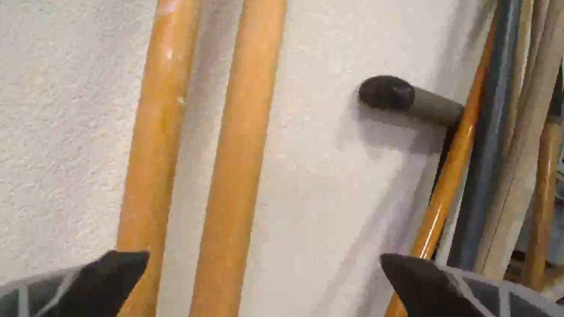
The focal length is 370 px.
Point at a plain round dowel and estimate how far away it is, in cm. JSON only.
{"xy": [226, 235], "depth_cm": 22.0}
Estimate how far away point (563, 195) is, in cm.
172.3
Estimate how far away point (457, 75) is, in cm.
50.6
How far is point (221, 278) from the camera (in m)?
0.22
